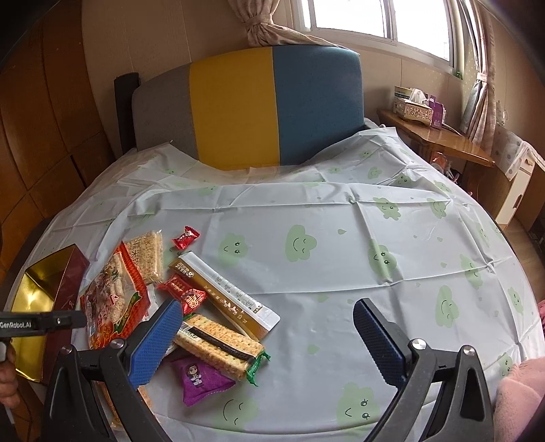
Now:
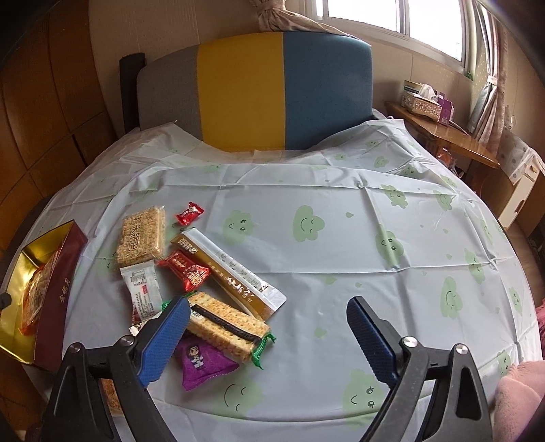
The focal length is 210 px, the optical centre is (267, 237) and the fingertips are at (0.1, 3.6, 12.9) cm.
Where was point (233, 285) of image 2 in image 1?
[229, 307]
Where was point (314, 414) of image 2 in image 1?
[309, 427]
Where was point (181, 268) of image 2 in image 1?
[179, 292]
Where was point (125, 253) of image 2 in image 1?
[126, 278]
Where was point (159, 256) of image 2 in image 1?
[158, 280]
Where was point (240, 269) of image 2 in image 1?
[235, 291]
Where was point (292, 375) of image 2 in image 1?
[286, 390]
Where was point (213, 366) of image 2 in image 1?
[211, 383]
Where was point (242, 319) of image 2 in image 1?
[237, 340]
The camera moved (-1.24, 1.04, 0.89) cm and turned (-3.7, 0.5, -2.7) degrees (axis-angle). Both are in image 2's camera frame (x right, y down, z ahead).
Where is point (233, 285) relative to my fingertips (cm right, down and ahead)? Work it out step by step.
Match in image 1: (229, 307)
Lens distortion: small
Corrected for the turn = (229, 307) rotated by (3.7, -0.5, 2.7) degrees = (225, 290)
Parallax in x = 225 - 233 = -8 px, too small to triangulate
Estimated depth ≈ 22.2 cm
Right of the camera ≈ -3.7 cm
Down from the camera ≈ 5.2 cm
From the fingertips = (right, down, depth) - fingertips = (-3.7, 5.2, 22.2) - (0.1, 3.6, 12.9) = (-3.8, 1.6, 9.3) cm
If I closed now, would that point be between the fingertips? no
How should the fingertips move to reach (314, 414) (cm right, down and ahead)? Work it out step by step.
Match in image 1: (309, 427)
Lens distortion: too large to triangulate
Estimated depth ≈ 13.5 cm
Right of the camera ≈ 4.3 cm
Down from the camera ≈ 16.0 cm
From the fingertips = (right, down, depth) - fingertips = (4.3, 16.0, 13.5) - (0.1, 3.6, 12.9) = (4.2, 12.4, 0.6) cm
If I closed now, would that point be between the fingertips? no
